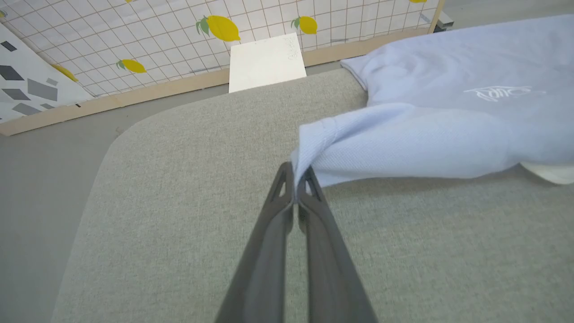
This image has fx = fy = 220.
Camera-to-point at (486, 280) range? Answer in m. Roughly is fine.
Around 0.13 metres
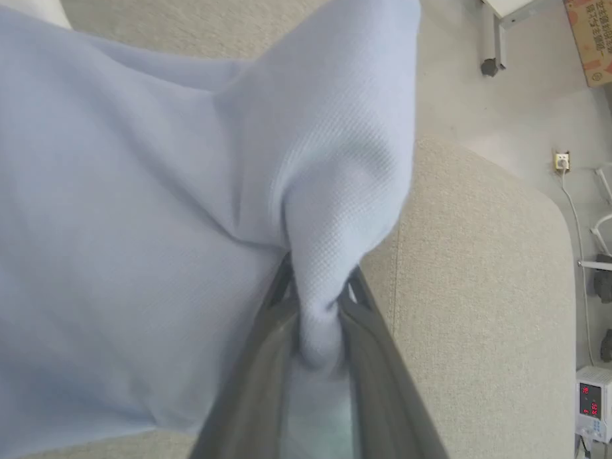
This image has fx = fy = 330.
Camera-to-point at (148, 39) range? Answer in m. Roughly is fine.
Around 0.18 metres
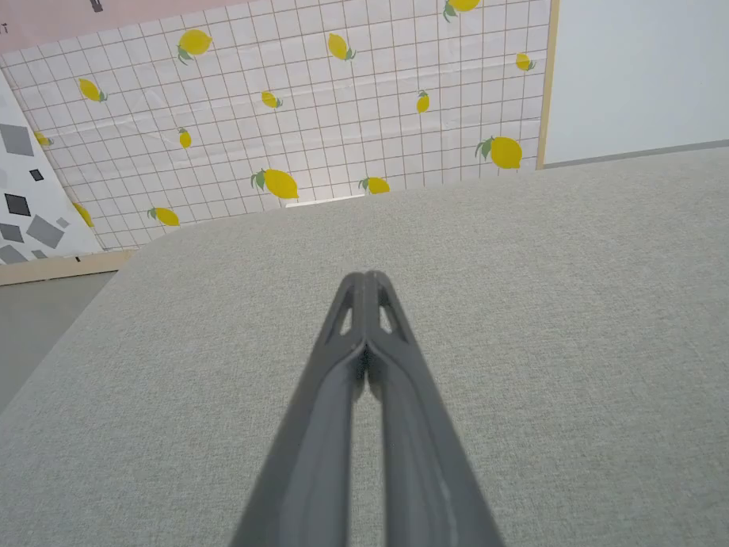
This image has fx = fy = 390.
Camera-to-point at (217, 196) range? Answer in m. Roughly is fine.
Around 1.03 metres
